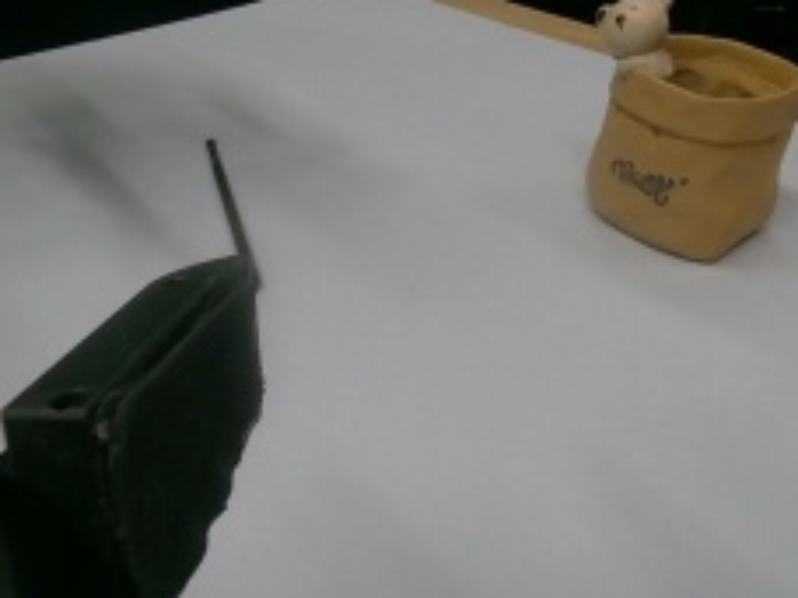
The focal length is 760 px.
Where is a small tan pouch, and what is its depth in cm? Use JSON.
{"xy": [698, 127], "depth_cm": 30.0}
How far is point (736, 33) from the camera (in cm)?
164.0
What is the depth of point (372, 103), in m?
0.48
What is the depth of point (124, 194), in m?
0.39
